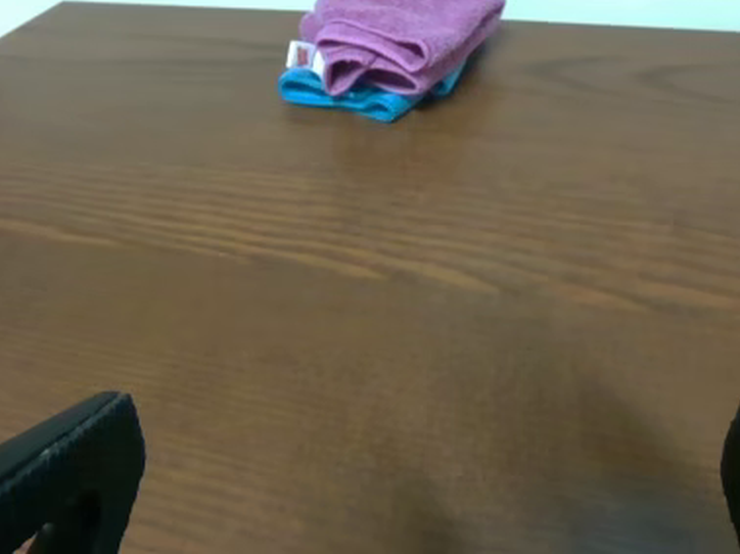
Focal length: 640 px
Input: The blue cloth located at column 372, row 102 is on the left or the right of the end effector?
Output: Left
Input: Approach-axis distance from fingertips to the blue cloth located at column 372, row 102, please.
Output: ~37.6 cm
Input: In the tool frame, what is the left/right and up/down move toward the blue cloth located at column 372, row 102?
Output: Left: 4.0 cm, down: 6.6 cm
